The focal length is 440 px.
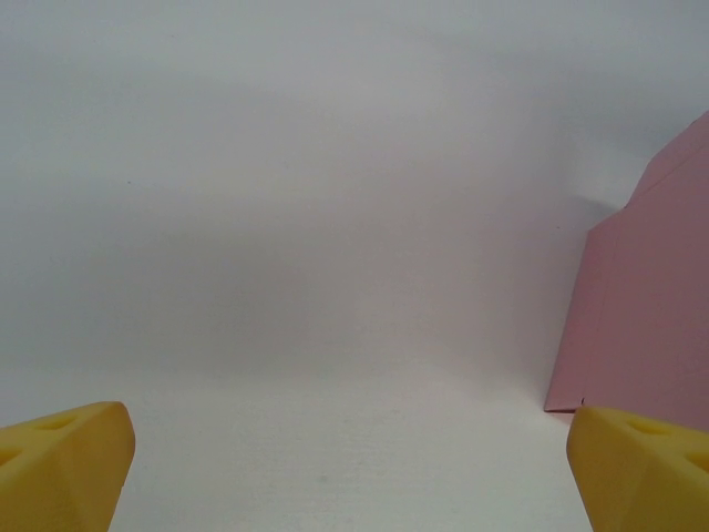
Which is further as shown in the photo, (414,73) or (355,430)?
(414,73)

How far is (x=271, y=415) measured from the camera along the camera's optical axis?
0.780 feet

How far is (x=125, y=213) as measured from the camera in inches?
9.90

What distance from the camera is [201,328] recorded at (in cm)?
24.2

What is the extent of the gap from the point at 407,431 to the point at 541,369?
10.5cm

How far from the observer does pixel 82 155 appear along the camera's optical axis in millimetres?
255

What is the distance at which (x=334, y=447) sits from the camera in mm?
241

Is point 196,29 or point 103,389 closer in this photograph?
point 103,389

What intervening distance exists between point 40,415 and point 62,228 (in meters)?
0.10

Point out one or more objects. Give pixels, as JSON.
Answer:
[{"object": "pink panel", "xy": [648, 300]}]

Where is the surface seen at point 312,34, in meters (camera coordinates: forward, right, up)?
(0.329, -0.029, 0.176)

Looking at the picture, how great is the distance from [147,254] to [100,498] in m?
0.19

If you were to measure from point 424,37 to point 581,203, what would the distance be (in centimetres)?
18.7

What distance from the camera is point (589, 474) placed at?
8.7cm

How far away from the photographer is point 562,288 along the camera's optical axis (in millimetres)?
316

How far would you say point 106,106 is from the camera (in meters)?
0.27

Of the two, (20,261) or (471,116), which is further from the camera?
(471,116)

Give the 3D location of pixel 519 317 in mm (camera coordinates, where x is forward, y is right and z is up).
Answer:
(298, 116, -35)
